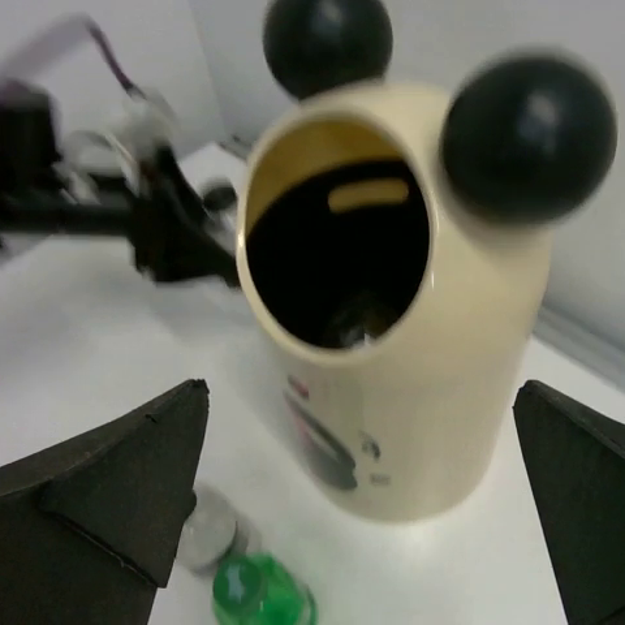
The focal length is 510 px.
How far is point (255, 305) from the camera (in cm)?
30.2
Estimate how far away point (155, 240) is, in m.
0.43
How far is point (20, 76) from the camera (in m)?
0.68
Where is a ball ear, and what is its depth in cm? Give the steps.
Pixel: (322, 44)
Opposite edges: (264, 49), (391, 49)
Apparent size = 391 - 264 = 127 px
Real size ≈ 7.2 cm
Depth = focal length * real size / apparent size = 510 * 7.2 / 127 = 28.9 cm
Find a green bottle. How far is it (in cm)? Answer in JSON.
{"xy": [254, 591], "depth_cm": 29.5}
